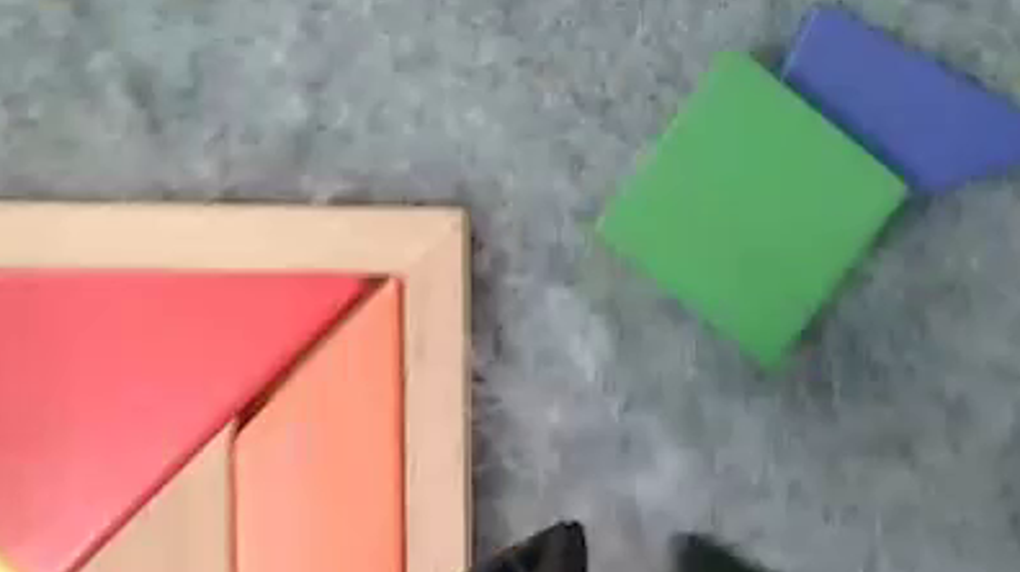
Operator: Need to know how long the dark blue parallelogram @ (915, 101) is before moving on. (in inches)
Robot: 1.6 inches.
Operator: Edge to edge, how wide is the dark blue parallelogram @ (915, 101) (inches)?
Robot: 0.7 inches.
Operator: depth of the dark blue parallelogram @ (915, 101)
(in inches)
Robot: 7.4 inches.
